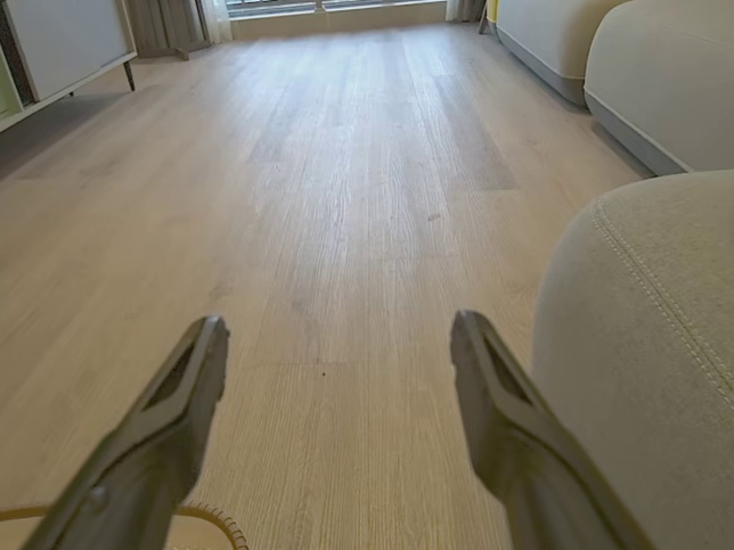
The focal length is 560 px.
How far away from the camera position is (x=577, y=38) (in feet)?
5.630

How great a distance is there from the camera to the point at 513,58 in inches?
97.55

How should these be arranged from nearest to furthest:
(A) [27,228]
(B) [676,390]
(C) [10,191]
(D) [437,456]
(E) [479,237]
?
(B) [676,390]
(D) [437,456]
(E) [479,237]
(A) [27,228]
(C) [10,191]

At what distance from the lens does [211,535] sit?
1.613 ft

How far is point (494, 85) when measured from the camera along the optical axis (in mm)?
2157

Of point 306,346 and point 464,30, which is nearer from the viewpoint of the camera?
point 306,346

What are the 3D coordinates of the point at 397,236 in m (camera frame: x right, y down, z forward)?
(0.064, -0.081, 1.212)

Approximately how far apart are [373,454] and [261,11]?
369.9 centimetres

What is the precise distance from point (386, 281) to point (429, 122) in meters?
0.956

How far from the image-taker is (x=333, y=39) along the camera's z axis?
131.94 inches

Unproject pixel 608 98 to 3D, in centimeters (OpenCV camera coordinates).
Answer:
(62.8, -46.0, 148.9)

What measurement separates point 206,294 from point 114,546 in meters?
1.042

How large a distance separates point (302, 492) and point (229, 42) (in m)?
3.535

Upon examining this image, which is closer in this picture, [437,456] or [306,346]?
[437,456]

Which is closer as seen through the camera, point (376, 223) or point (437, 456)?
point (437, 456)

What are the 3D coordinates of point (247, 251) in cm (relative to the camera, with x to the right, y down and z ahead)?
(-25.6, -5.0, 121.0)

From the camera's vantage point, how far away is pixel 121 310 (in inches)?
41.64

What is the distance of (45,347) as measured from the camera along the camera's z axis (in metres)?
0.974

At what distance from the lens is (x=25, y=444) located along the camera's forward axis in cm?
79.0

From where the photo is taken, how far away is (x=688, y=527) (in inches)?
12.28

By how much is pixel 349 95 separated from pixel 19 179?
4.018ft

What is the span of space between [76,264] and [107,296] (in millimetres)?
187

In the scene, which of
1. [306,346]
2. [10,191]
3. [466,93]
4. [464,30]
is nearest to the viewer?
[306,346]
